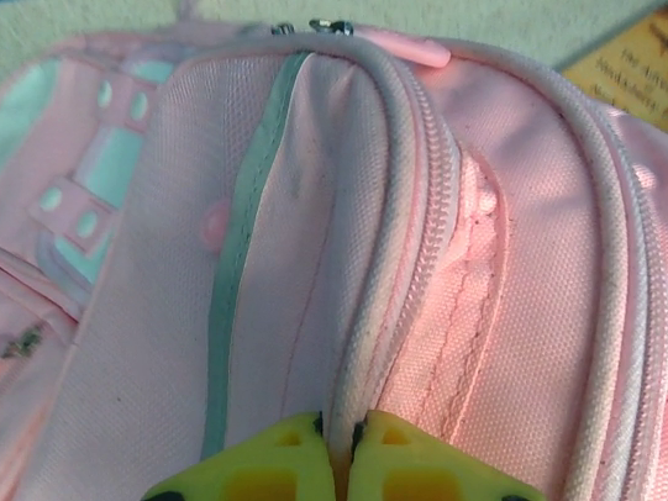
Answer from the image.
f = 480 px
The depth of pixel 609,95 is 0.367 m.
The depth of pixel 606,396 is 0.089 m.
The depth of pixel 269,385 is 0.114 m.
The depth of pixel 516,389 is 0.096 m.
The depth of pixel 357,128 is 0.098 m.
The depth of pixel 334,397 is 0.082 m.
